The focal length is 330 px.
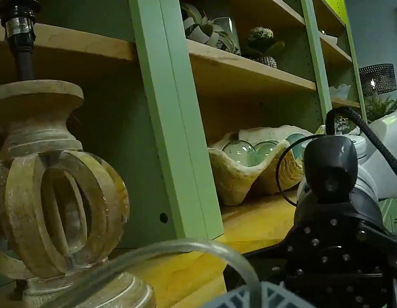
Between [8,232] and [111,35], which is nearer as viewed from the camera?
[8,232]

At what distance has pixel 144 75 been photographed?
1.652 ft

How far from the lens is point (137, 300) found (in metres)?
0.286

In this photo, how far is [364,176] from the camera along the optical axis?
0.270 metres

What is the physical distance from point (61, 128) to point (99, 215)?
91 millimetres

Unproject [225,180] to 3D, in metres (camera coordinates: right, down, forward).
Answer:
(0.062, 0.062, 0.778)

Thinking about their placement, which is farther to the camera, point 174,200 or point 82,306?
point 174,200

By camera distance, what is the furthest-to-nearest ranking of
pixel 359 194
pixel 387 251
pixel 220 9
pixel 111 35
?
pixel 220 9
pixel 111 35
pixel 359 194
pixel 387 251

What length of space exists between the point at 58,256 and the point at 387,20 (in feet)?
12.251

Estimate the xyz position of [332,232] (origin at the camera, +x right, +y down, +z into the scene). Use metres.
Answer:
(0.081, 0.047, 0.186)

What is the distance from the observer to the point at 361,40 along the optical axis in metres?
3.226

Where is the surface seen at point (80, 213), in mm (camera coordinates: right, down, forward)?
(-128, 63, 360)

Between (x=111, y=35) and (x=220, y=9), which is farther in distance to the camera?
(x=220, y=9)

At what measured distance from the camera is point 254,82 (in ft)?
3.126

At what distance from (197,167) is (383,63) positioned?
10.210 feet

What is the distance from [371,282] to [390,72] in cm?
334.3

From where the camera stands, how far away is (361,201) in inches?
8.58

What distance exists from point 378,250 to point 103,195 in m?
0.212

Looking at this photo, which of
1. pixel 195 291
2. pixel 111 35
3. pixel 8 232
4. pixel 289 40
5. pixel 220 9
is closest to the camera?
pixel 8 232

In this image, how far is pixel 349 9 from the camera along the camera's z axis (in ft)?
10.805

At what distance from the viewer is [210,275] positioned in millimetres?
366

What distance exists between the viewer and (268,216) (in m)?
0.637

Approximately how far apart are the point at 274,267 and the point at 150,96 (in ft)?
1.190
